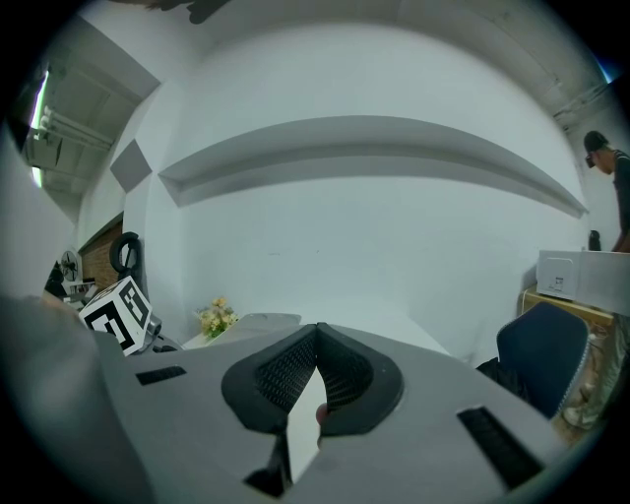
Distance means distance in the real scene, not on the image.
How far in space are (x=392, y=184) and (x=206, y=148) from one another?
74.3 centimetres

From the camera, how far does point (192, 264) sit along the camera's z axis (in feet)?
2.03

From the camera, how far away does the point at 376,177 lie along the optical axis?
0.52 m

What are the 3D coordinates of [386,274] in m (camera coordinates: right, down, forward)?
(0.263, 0.086, 0.523)

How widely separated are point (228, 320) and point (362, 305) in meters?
0.50

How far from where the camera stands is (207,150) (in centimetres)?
44.3

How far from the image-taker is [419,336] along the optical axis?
0.37m

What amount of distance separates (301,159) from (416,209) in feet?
1.65

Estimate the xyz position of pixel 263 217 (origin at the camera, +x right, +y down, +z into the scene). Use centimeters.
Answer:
(-21.2, -13.7, 57.2)

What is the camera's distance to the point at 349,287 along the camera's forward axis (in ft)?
1.77

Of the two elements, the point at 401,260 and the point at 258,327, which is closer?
the point at 258,327

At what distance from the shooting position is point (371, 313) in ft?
1.74

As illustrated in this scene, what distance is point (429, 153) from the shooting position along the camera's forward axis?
0.49 meters

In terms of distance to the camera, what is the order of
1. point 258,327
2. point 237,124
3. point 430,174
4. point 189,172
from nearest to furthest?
point 258,327
point 237,124
point 430,174
point 189,172

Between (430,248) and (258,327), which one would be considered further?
(430,248)

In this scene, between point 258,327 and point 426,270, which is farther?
point 426,270

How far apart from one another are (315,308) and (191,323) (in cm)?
71.0

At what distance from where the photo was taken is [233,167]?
0.58 m

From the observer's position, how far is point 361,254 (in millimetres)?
533

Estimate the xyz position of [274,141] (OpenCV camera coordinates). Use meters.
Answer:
(-0.159, -0.418, 0.479)

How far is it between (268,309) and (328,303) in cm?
24.8

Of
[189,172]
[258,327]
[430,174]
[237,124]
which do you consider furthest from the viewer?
[189,172]

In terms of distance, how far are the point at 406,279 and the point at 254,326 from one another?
0.55 meters
